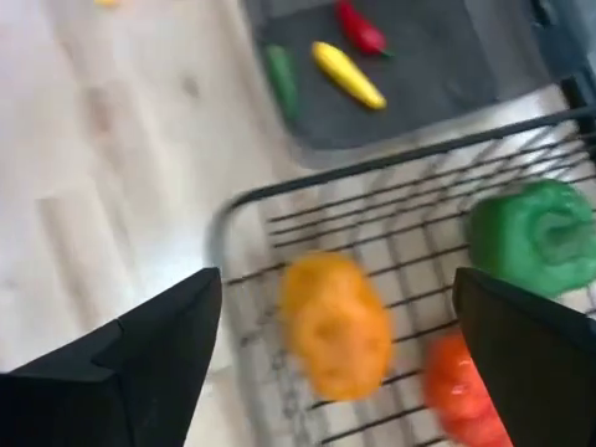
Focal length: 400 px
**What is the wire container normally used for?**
It is normally used for holding or storing items.

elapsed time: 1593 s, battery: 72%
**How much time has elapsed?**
1593 seconds have elapsed.

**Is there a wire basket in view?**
Yes, there is a dark wire basket.

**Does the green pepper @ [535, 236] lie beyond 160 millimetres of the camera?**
Yes

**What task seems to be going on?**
Sorting toy vegetables.

